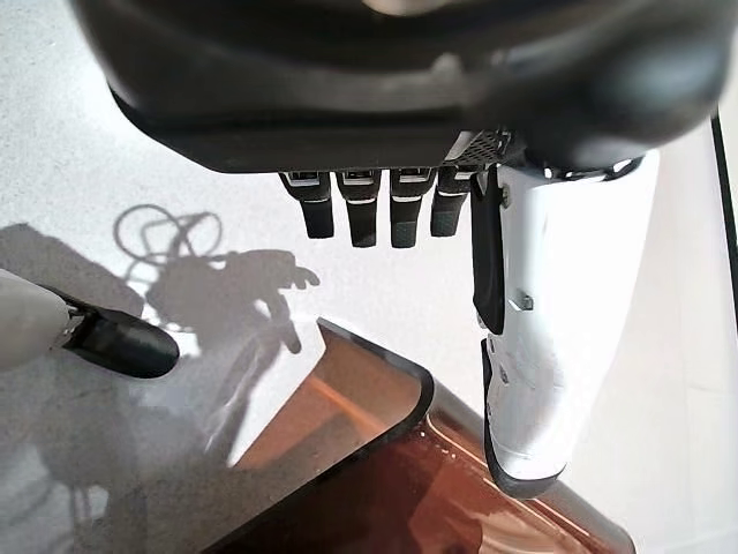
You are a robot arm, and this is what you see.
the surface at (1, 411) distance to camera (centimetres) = 39
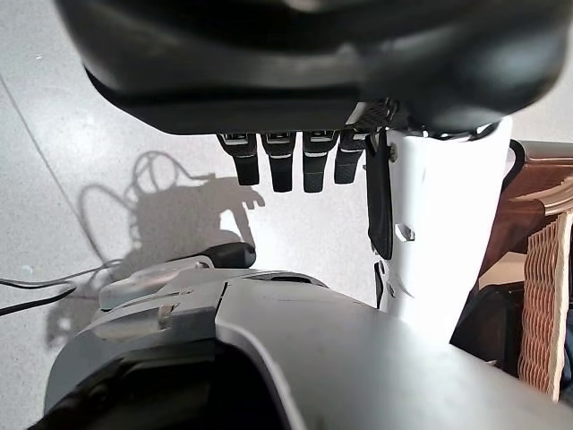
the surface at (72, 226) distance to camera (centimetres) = 51
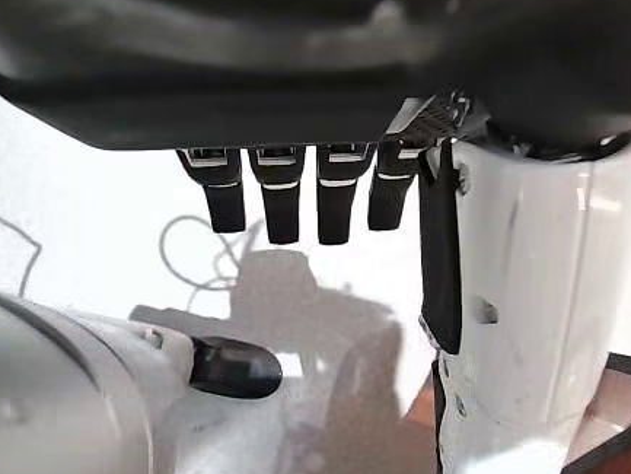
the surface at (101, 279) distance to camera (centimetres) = 52
